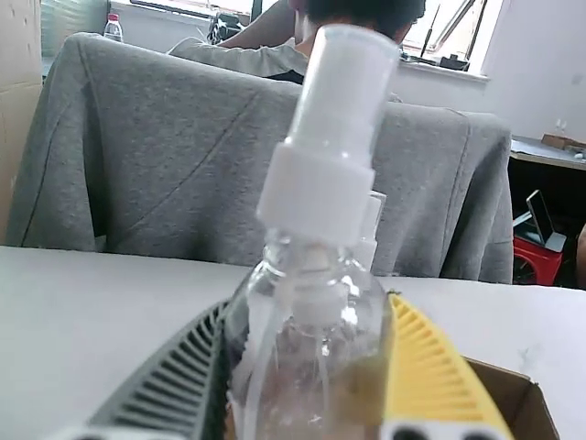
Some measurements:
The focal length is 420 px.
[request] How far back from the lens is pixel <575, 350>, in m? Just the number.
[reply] 0.352
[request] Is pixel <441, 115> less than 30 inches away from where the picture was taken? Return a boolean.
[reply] True
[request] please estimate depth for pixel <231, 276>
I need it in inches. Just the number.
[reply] 16.4
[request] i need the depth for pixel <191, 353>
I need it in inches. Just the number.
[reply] 4.9
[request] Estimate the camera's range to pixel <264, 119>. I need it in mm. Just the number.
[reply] 393
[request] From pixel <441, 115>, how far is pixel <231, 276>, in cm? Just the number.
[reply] 27.9
